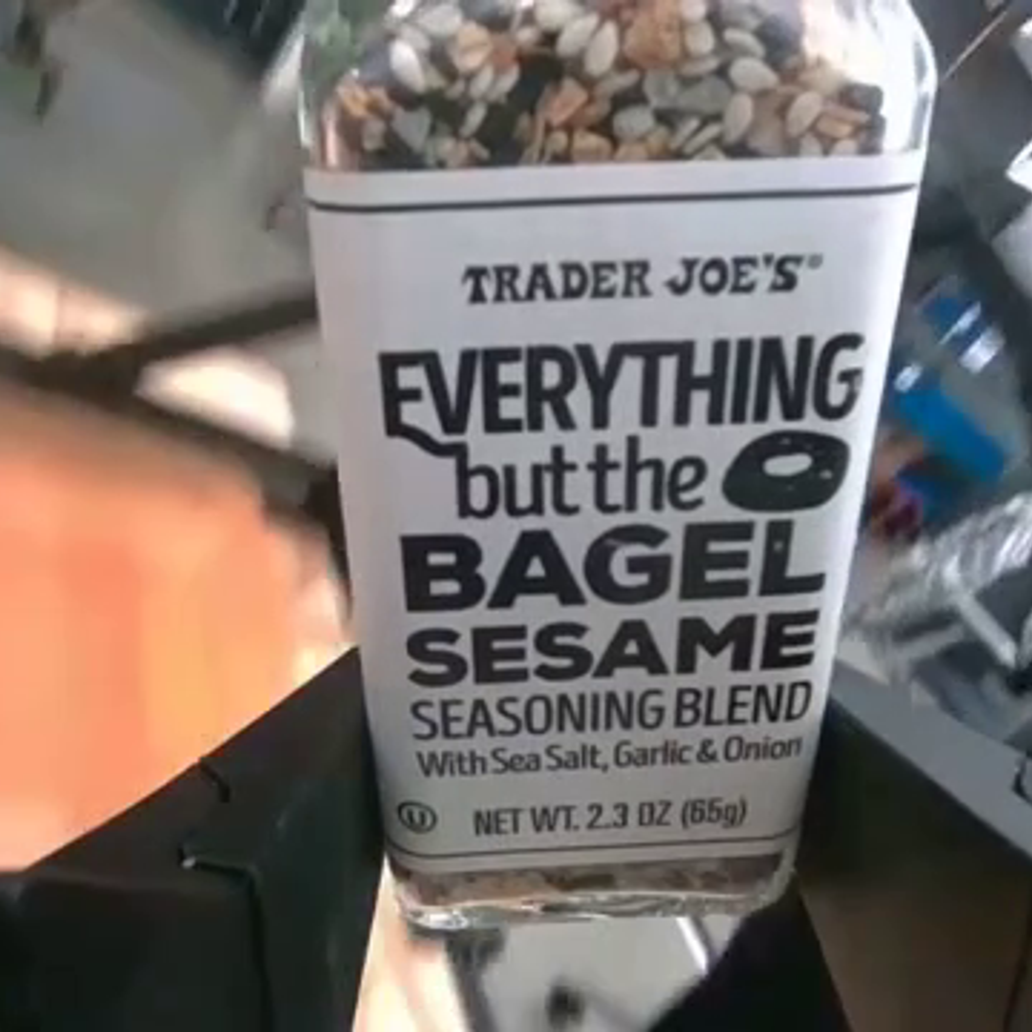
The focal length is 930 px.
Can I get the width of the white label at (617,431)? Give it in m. about 0.041m
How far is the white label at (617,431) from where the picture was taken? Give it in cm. about 7.1cm
